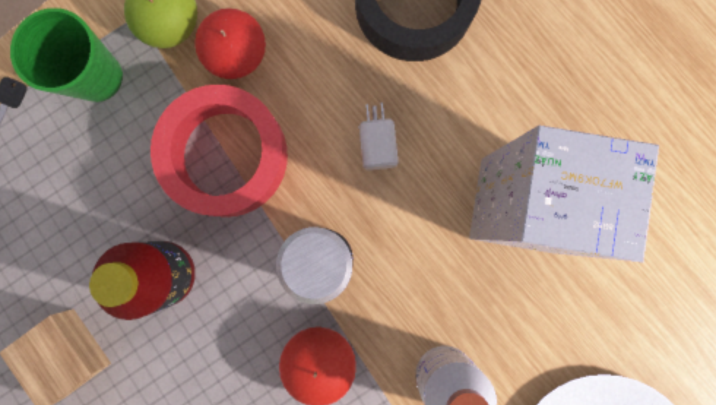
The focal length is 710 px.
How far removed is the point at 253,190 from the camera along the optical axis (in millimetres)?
575

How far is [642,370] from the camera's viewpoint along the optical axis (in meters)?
0.619

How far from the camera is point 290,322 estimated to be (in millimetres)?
619

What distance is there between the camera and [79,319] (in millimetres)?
615

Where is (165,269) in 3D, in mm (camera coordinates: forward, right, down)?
(528, -144, 50)

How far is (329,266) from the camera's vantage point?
1.598ft

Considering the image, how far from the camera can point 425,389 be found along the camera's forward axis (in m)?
0.533

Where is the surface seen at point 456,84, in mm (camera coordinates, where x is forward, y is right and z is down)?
(629, 88, -106)

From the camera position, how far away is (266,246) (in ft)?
2.038

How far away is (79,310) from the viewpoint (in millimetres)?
618

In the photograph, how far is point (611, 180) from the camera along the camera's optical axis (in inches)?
16.82

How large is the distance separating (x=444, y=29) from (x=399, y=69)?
6.3 cm

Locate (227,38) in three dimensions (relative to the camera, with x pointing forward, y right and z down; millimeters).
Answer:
(574, -108, -135)
